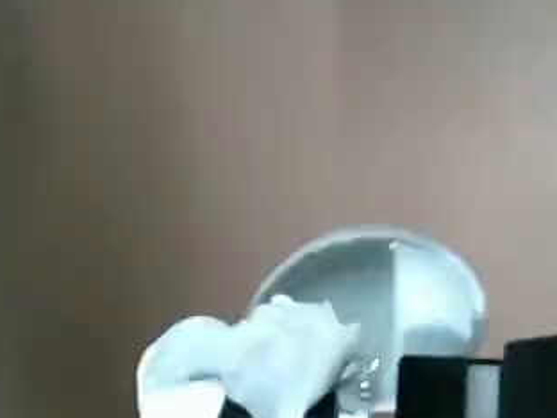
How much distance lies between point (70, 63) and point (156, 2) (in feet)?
0.166

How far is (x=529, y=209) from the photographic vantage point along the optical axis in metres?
0.423

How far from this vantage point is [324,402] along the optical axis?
144mm

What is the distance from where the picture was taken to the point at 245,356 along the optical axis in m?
0.138

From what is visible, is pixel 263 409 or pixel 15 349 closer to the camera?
pixel 263 409

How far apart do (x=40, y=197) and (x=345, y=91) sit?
0.168 metres

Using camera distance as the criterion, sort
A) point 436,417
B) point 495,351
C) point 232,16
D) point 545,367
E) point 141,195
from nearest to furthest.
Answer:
point 545,367 < point 436,417 < point 232,16 < point 141,195 < point 495,351

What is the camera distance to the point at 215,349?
14.1 cm

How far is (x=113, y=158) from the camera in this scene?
36.1cm

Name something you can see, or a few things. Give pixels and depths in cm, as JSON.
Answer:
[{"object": "modeling clay sample", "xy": [279, 370], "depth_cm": 13.5}, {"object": "crucible", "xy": [393, 288], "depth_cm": 16.5}]

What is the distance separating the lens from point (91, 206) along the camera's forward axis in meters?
0.369

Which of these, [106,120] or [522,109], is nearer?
[106,120]

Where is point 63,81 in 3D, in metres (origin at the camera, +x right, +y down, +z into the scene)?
(-0.104, -0.062, 0.342)

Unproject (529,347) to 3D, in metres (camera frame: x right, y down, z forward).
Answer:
(0.050, 0.028, 0.136)

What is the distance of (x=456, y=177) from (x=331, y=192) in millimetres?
77

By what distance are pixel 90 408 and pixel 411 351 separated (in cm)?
29.7

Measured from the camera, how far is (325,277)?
0.548 feet

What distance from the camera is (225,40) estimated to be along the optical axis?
34.9 cm
